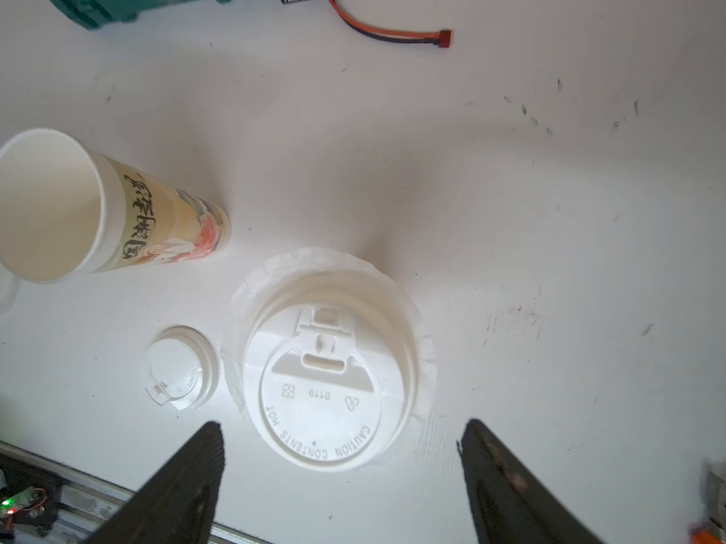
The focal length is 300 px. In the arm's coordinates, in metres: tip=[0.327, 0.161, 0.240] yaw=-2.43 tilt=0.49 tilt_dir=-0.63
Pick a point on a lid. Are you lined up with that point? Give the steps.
Lid: pixel (319, 376)
Spot straight below the gripper: (352, 379)
Offset right in the picture ≈ -0.017 m
Offset up in the picture ≈ -0.001 m
Picture right, in the arm's axes = (cos(yaw), sin(yaw)) = (cos(-2.43), sin(-2.43)) = (-0.757, -0.653)
Picture up, in the arm's axes = (-sin(yaw), cos(yaw)) = (0.653, -0.757)
Move = offset right × picture right + offset up × picture up = -0.017 × (-0.757, -0.653) + (-0.001) × (0.653, -0.757) = (0.012, 0.012) m
Target = tip + move = (0.327, 0.161) + (0.012, 0.012) = (0.339, 0.173) m
Length of the move = √(0.012² + 0.012²) = 0.017 m
Lined up (within 0.02 m)? 0.017 < 0.02, so yes
